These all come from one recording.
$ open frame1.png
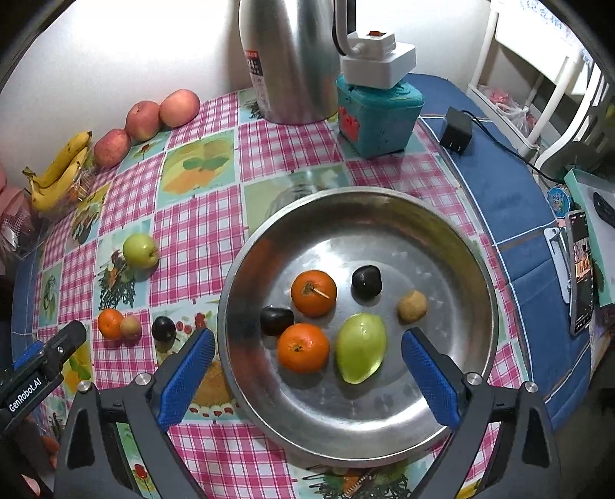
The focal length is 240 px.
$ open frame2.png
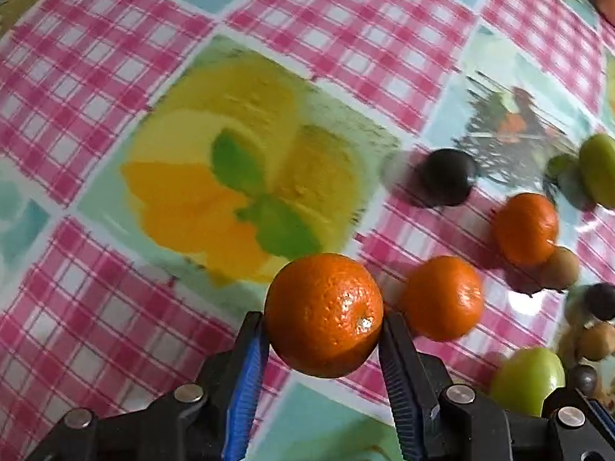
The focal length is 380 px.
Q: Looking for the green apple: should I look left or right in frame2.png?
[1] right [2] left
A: 1
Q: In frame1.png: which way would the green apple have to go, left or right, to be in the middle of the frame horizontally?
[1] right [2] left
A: 1
